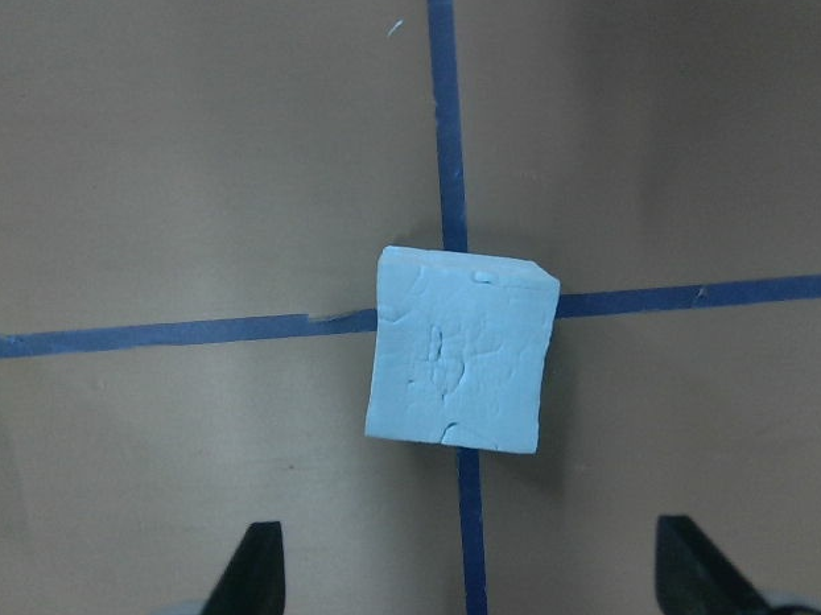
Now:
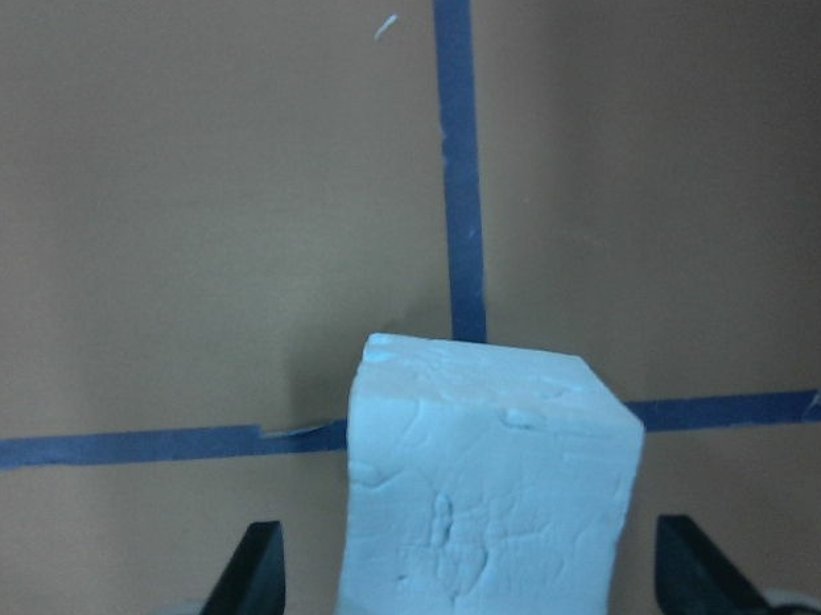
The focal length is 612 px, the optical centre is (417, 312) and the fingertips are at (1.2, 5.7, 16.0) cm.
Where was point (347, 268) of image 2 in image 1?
[369, 200]
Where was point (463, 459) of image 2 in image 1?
[448, 303]
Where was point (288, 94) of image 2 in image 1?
[328, 75]
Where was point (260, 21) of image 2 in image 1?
[309, 25]
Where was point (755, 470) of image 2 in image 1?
[660, 343]
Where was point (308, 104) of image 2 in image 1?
[341, 83]
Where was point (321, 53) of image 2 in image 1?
[351, 46]
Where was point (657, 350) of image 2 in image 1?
[588, 257]
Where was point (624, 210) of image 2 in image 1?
[563, 156]
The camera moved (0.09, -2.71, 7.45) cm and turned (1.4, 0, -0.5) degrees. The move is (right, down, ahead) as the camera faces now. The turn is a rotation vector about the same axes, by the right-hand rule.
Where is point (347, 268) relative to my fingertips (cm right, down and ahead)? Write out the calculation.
In image 1: (369, 200)
Lens distortion: small
Corrected for the turn = (369, 200) rotated by (-1.4, 0, 0.5) degrees = (370, 215)
Parallax in y = 215 - 268 = -53 px
Pixels from centre = 215 - 312 = -97 px
Depth = (focal length * move down - pixels from centre * move ahead) / parallax = (612 * (-2.71) - (-97) * 7.45) / (-53) = (-1658.52 - (-722.65)) / (-53) = -935.87 / (-53) = 17.7 cm
Right of the camera = (x - centre x) * depth / focal length = (347 - 417) * 17.7 / 612 = -2.0 cm
Down from the camera = (y - centre y) * depth / focal length = (268 - 312) * 17.7 / 612 = -1.3 cm
From the fingertips = (right, down, depth) - fingertips = (-2.0, -1.3, 17.7) - (1.2, 5.7, 16.0) = (-3.2, -7.0, 1.7) cm
Between the fingers? no
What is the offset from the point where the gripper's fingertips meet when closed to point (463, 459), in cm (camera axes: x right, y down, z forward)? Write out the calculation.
In image 1: (448, 303)
Lens distortion: small
Corrected for the turn = (448, 303) rotated by (-1.4, 0, 0.5) degrees = (448, 318)
Parallax in y = 318 - 459 = -141 px
Pixels from centre = 318 - 312 = 6 px
Depth = (focal length * move down - pixels from centre * move ahead) / parallax = (612 * (-2.71) - 6 * 7.45) / (-141) = (-1658.52 - 44.7) / (-141) = -1703.22 / (-141) = 12.1 cm
Right of the camera = (x - centre x) * depth / focal length = (463 - 417) * 12.1 / 612 = 0.9 cm
Down from the camera = (y - centre y) * depth / focal length = (459 - 312) * 12.1 / 612 = 2.9 cm
From the fingertips = (right, down, depth) - fingertips = (0.9, 2.9, 12.1) - (1.2, 5.7, 16.0) = (-0.3, -2.8, -3.9) cm
Between the fingers? no
